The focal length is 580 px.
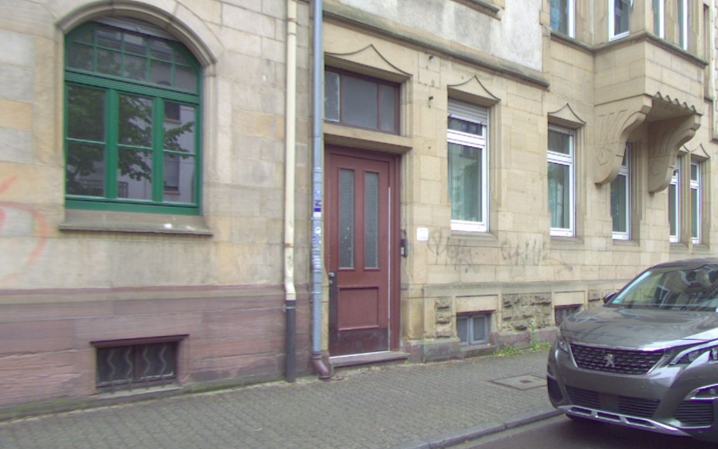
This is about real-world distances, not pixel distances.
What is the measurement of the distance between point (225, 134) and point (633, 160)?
8931mm

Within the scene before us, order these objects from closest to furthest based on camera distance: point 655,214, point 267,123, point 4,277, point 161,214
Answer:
1. point 4,277
2. point 161,214
3. point 267,123
4. point 655,214

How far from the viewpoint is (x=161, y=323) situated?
243 inches

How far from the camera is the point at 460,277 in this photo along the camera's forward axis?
28.5ft

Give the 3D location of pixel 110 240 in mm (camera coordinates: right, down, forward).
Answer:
(-2427, 162, 5999)

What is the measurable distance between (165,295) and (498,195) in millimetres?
5386

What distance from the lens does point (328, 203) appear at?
7719mm

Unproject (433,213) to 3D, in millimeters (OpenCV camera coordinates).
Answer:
(1093, -163, 8432)

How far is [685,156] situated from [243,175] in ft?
36.0

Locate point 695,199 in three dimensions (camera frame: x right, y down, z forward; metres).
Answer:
(8.39, -0.61, 13.88)

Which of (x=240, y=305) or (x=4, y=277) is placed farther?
(x=240, y=305)

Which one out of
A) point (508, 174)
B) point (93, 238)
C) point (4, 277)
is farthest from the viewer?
point (508, 174)

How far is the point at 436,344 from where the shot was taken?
8204 millimetres

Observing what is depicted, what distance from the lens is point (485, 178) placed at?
9.43 m

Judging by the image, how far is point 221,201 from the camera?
21.9 ft

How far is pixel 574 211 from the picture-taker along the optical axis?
424 inches

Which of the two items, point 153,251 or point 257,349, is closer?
point 153,251

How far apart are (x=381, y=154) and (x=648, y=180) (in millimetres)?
6859

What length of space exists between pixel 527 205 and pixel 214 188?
17.5ft

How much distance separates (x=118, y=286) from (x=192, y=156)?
1613 millimetres

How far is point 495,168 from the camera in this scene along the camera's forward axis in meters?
9.35

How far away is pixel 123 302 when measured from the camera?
5.98 m

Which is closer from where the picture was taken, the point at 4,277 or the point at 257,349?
the point at 4,277
